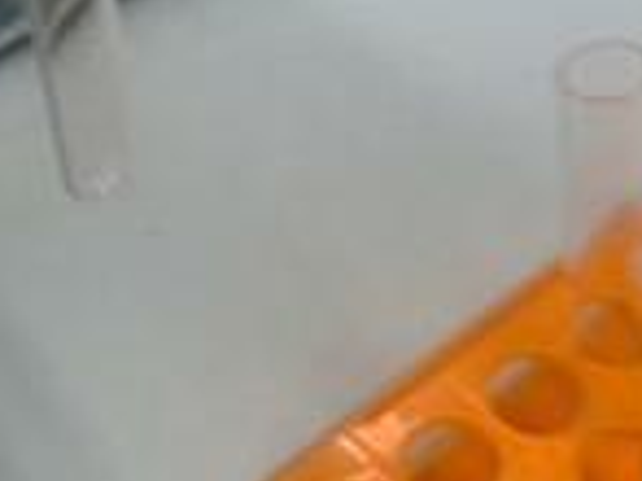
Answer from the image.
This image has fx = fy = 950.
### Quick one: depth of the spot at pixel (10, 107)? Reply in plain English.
Measured from the camera, the spot at pixel (10, 107) is 34.5 centimetres away.

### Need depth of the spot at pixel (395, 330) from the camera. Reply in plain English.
Seen from the camera, the spot at pixel (395, 330) lies at a depth of 26.3 centimetres.

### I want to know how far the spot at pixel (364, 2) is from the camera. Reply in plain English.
In this image, the depth of the spot at pixel (364, 2) is roughly 36.5 centimetres.

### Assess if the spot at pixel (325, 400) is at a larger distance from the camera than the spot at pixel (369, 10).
No.

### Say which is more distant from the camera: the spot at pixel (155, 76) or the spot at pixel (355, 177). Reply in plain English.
From the camera's viewpoint, the farther of the spot at pixel (155, 76) and the spot at pixel (355, 177) is the spot at pixel (155, 76).

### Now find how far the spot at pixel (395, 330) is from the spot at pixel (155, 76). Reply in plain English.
Measured point to point, the spot at pixel (155, 76) and the spot at pixel (395, 330) are 14.6 centimetres apart.

